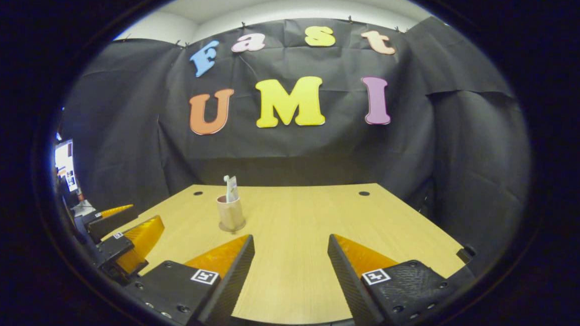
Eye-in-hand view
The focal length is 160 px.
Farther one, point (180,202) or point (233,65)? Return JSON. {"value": "point (233,65)"}
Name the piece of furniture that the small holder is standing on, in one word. Table
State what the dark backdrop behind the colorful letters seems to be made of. Black fabric
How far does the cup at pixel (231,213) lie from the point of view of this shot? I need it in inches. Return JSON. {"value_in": 16.6}
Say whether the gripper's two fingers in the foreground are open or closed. The gripper's two fingers are open, with a gap between them.
